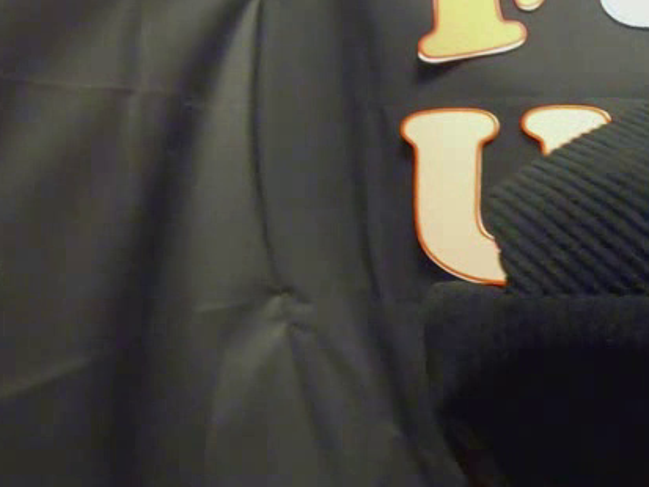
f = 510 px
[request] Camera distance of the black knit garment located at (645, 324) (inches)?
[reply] 2.9 in
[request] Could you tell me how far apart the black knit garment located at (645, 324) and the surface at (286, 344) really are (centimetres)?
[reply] 91.7 cm
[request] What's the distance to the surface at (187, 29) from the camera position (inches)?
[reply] 32.1 in
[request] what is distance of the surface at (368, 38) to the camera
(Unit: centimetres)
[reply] 92.3 cm
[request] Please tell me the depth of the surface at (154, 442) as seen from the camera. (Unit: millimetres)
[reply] 674 mm
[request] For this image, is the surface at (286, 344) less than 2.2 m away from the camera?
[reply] yes
